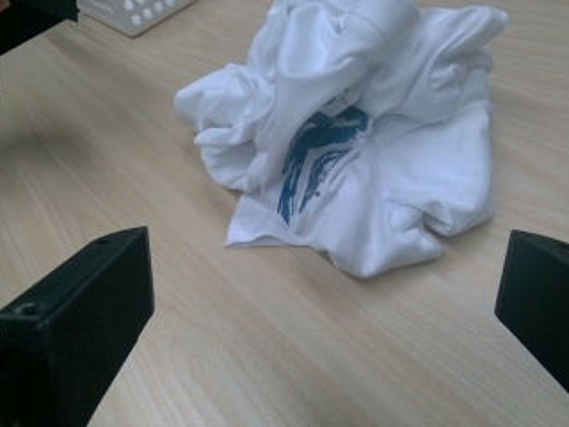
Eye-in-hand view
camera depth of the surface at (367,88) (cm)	17.7
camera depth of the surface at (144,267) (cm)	8.8
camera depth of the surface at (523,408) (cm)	13.1
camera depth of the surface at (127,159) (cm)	27.3
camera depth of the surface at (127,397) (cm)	16.7
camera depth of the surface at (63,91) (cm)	36.4
